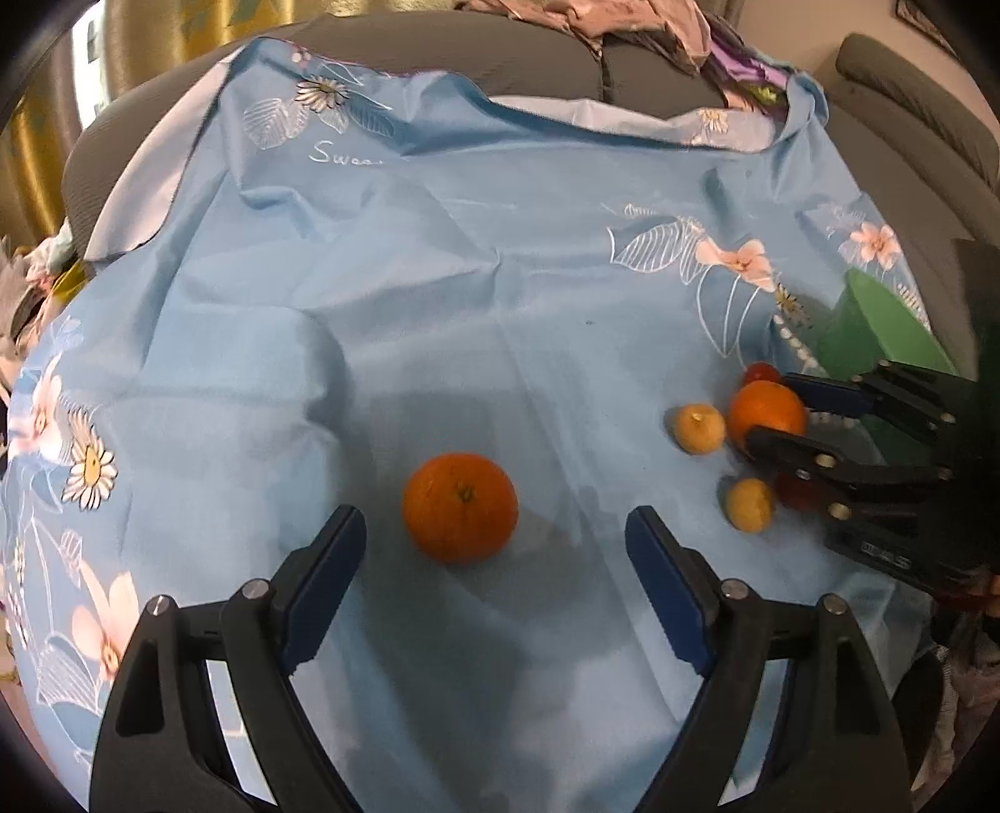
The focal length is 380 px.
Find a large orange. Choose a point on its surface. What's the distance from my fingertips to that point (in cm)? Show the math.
Where the fingertips would meet: at (500, 508), depth ≈ 13.1 cm
Large orange: at (460, 501), depth ≈ 12.3 cm
Forward = object depth - fingertip depth = 12.3 - 13.1 = -0.8 cm
Right of the fingertips ≈ -1.3 cm
Down from the fingertips ≈ -0.4 cm
Straight-line distance = √(forward² + right² + down²) = √((-0.8)² + (-1.3)² + (-0.4)²) = 1.6 cm
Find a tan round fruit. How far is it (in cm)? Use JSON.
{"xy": [699, 424], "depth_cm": 16.7}
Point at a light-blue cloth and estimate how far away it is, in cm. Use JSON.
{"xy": [380, 277], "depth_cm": 18.2}
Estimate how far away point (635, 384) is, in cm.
20.3
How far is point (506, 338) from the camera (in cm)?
21.0
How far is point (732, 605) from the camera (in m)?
0.063
